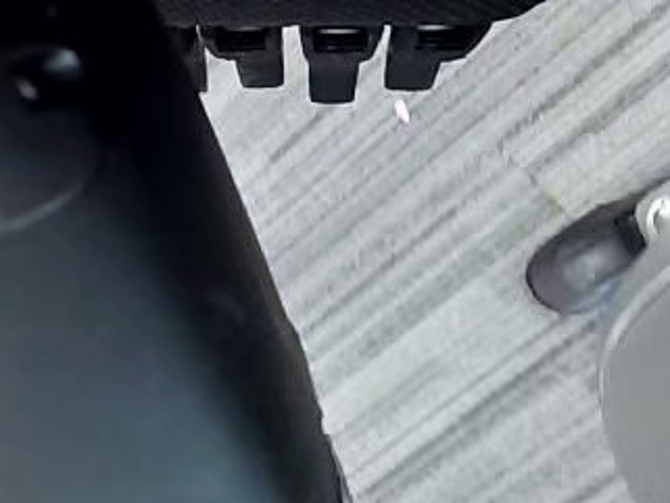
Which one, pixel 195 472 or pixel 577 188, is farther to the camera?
pixel 577 188

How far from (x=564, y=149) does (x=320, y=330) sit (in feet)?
0.926

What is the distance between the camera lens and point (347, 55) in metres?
0.126

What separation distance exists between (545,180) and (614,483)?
0.869ft

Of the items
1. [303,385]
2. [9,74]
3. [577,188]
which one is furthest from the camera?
[577,188]

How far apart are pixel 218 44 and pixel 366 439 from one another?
0.560m

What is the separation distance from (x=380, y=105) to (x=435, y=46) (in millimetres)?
496

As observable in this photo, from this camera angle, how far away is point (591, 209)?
57.6 cm

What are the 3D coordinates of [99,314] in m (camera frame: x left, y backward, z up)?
(0.018, -0.049, -0.005)

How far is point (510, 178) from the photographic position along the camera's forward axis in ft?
1.931

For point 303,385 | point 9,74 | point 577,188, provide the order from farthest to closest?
point 577,188
point 303,385
point 9,74

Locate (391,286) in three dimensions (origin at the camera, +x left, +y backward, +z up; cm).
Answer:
(-5.3, -61.8, -3.2)

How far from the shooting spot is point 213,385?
57 mm

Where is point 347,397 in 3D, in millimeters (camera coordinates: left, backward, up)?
(-11, -636, -138)

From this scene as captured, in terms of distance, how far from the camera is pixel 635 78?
1.836 feet

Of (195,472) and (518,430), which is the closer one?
(195,472)

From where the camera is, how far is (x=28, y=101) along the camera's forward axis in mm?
42

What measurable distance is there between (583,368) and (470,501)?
159 millimetres

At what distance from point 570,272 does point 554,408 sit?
123 millimetres

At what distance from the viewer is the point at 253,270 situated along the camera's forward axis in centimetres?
6.2

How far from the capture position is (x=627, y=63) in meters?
0.560

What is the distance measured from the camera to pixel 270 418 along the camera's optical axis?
6.3 centimetres
